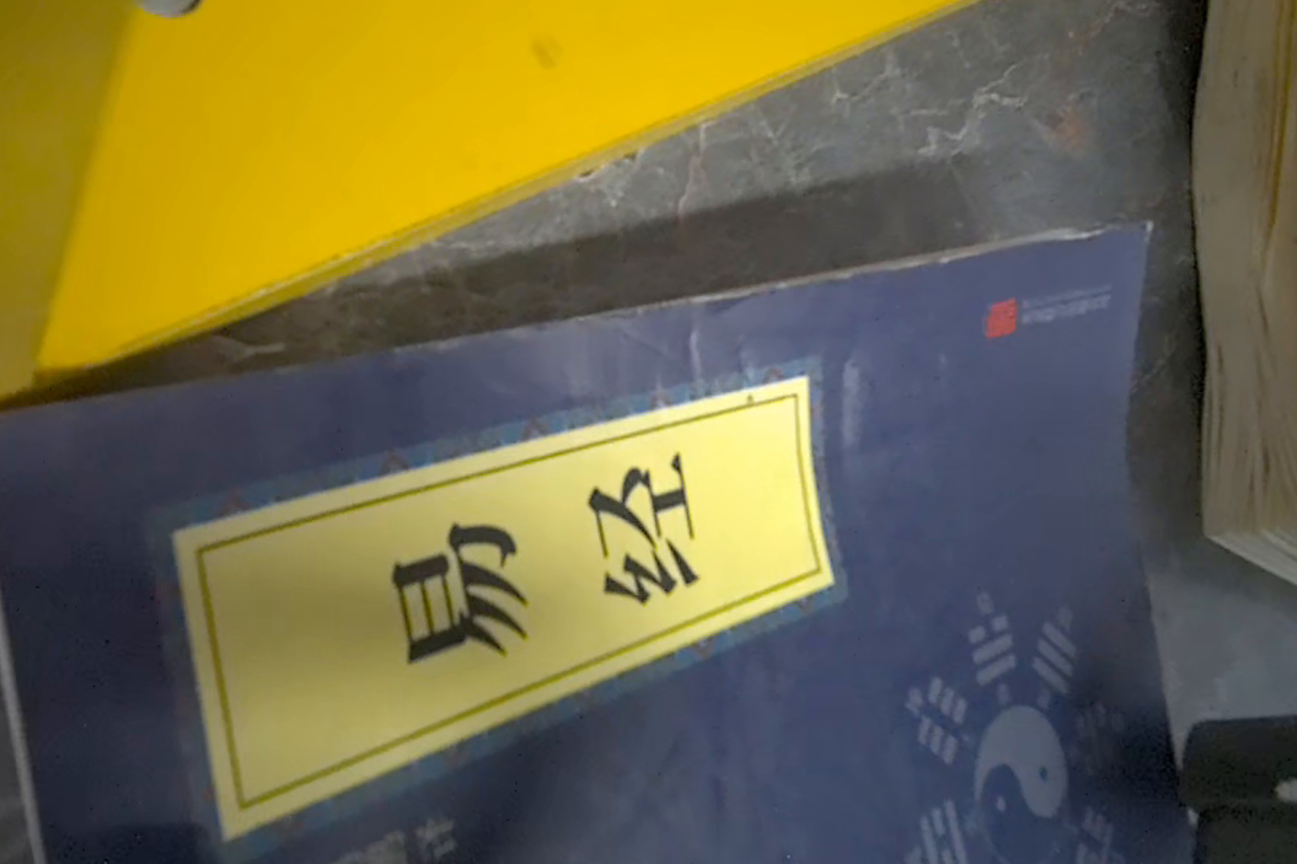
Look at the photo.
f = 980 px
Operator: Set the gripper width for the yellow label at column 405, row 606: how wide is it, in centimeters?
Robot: 2.8 cm
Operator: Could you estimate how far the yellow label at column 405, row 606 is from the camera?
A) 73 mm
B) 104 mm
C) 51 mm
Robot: B) 104 mm
